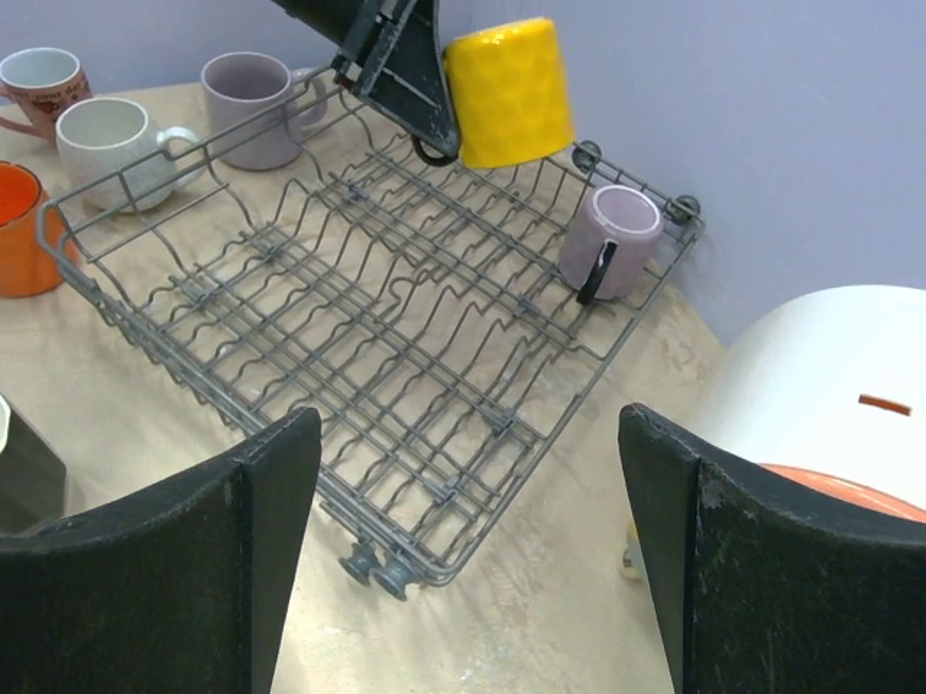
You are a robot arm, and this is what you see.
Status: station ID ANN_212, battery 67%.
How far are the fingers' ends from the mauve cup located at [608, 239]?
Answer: 43.1 centimeters
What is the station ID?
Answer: The station ID is ANN_212.
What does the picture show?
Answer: A robot gripper holds a yellow cup over a grey wire dish rack, with several mugs on the surface around it.
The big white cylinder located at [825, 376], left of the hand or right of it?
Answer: Right
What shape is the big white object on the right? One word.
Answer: Cylindrical
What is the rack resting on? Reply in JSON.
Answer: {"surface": "light beige tabletop"}
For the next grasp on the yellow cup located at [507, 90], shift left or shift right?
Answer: Right
